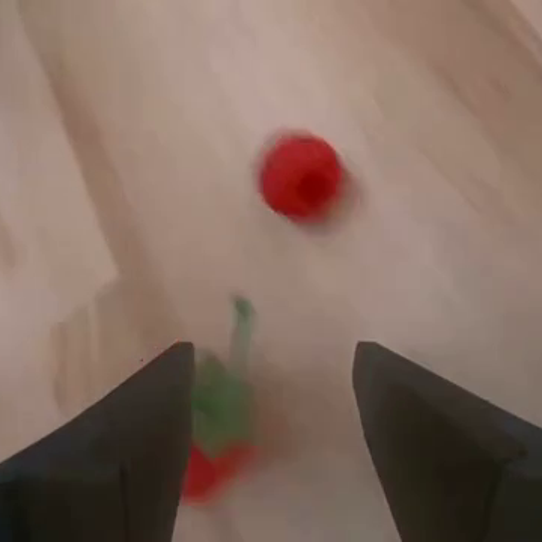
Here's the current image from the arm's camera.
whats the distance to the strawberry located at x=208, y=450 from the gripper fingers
58 mm

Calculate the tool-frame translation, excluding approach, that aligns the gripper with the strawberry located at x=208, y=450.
left 19 mm / down 48 mm

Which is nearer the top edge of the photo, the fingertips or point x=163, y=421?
the fingertips

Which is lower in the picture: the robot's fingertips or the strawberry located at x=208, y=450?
the strawberry located at x=208, y=450

